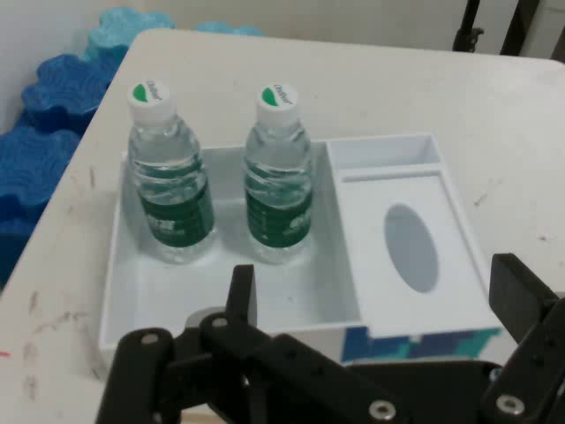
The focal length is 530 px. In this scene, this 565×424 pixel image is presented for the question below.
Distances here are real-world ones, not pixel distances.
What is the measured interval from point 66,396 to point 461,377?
40.6cm

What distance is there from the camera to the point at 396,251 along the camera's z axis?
45.7cm

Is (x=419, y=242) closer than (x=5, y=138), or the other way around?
(x=419, y=242)

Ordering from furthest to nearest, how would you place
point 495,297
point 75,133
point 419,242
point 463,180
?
point 75,133, point 463,180, point 419,242, point 495,297

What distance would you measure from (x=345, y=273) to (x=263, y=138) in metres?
0.138

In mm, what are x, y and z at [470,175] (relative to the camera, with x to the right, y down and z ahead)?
(207, -40, 592)

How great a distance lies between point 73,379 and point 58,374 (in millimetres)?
14

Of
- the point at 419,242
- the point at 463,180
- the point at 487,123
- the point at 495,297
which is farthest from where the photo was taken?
the point at 487,123

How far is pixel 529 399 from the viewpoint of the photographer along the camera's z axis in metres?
0.097

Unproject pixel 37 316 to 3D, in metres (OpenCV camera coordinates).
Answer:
(-0.219, 0.094, 0.482)

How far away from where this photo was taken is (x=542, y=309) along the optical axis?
0.482ft

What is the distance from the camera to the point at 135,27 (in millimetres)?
897

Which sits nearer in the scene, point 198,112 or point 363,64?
point 198,112

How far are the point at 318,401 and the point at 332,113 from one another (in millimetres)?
579

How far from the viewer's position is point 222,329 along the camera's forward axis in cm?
13.4

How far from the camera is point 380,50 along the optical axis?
735mm

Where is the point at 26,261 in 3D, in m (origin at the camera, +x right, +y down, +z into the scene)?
(-0.247, 0.048, 0.518)

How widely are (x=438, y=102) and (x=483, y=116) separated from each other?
2.19 inches

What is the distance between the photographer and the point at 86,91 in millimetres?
723

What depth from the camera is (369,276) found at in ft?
1.375

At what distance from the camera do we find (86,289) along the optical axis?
49.9 cm

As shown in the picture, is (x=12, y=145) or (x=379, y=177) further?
(x=12, y=145)

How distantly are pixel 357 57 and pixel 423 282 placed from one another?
396 mm
